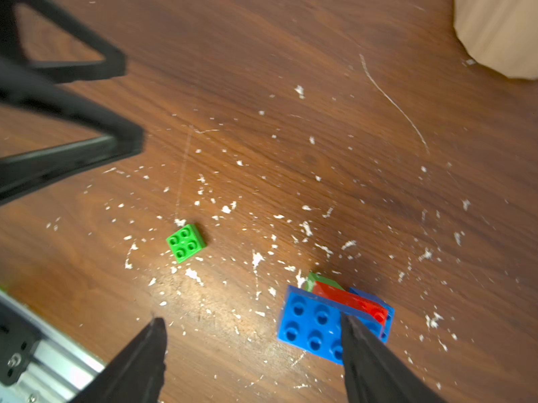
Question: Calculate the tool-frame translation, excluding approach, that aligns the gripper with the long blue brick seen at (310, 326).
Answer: Shift 1.6in to the right and 1.8in down.

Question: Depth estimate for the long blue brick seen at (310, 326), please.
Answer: I'd say 5.8in.

